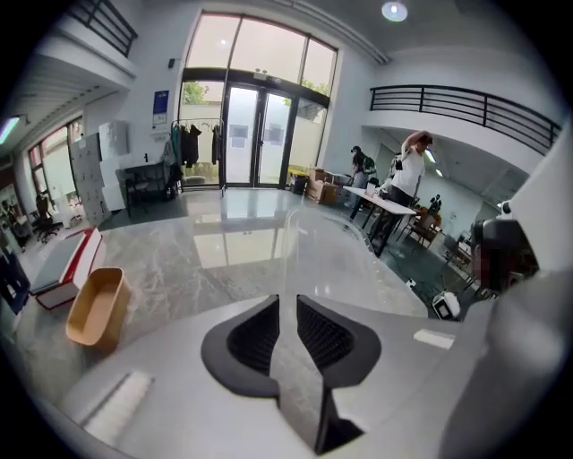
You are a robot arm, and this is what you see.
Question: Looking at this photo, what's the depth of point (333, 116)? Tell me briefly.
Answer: Point (333, 116) sits about 2.74 m away.

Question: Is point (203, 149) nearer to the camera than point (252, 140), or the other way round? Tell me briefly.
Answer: That's point (203, 149).

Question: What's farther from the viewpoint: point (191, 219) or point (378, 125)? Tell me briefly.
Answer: I think point (378, 125).

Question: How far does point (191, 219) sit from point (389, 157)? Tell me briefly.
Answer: I get 6.25 m.

